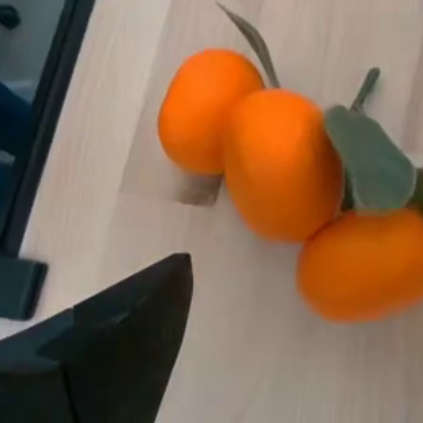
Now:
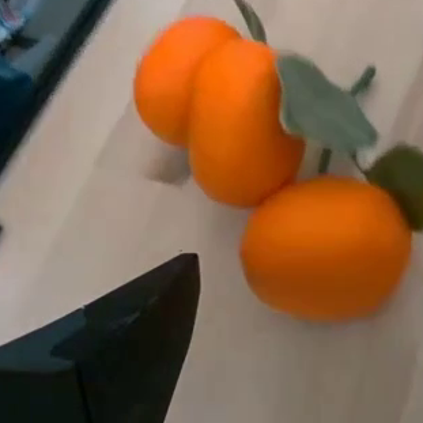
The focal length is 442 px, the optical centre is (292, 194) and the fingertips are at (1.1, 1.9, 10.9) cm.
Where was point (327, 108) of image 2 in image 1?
[371, 153]
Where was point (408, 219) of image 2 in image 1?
out of view
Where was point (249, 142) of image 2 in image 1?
[298, 191]
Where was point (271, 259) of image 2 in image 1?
[332, 293]
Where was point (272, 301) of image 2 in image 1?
[334, 321]
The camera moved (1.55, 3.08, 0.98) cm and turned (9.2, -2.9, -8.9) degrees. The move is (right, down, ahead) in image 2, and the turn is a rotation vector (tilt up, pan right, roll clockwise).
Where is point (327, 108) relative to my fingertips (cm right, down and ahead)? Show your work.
In image 1: (371, 153)
Lens distortion: small
Without the rotation = (371, 153) rotated by (-9.2, 2.9, 8.9) degrees = (394, 238)
Shift in y = 238 − 108 = 130 px
Pixels from centre = 238 − 194 = 44 px
Depth = (focal length × move down − pixels from centre × move ahead) ÷ shift = (442 × 3.08 − 44 × 0.98) ÷ 130 = (1361.36 − 43.12) ÷ 130 = 1318.24 ÷ 130 = 10.1 cm
Right of the camera = (x − centre x) × depth ÷ focal length = (327 − 292) × 10.1 ÷ 442 = 0.8 cm
Down from the camera = (y − centre y) × depth ÷ focal length = (108 − 194) × 10.1 ÷ 442 = -2.0 cm
From the fingertips = (right, down, depth) − fingertips = (0.8, -2.0, 10.1) − (1.1, 1.9, 10.9) = (-0.3, -3.9, -0.8) cm
Is that point where the fingertips would close? no
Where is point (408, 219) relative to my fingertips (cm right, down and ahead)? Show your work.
In image 1: out of view, so can't triangulate
Estimated depth ≈ 10.9 cm
Right of the camera = (x − centre x) × depth ÷ focal length = (408 − 292) × 10.9 ÷ 442 = 2.9 cm
Down from the camera = (y − centre y) × depth ÷ focal length = (219 − 194) × 10.9 ÷ 442 = 0.6 cm
From the fingertips = (right, down, depth) − fingertips = (2.9, 0.6, 10.9) − (1.1, 1.9, 10.9) = (1.8, -1.3, 0.0) cm
Is that point where the fingertips would close? maybe
